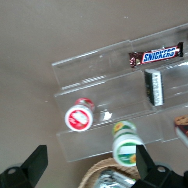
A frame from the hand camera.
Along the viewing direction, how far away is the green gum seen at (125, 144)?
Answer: 9.8 in from the camera.
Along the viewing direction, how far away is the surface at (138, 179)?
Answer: 3.0 in from the camera.
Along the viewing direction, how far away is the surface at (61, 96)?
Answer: 15.6 in from the camera.
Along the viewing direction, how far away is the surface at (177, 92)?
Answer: 17.2 in from the camera.
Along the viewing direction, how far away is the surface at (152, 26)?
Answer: 16.3 in from the camera.
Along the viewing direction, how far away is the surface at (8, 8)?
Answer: 17.2 in from the camera.
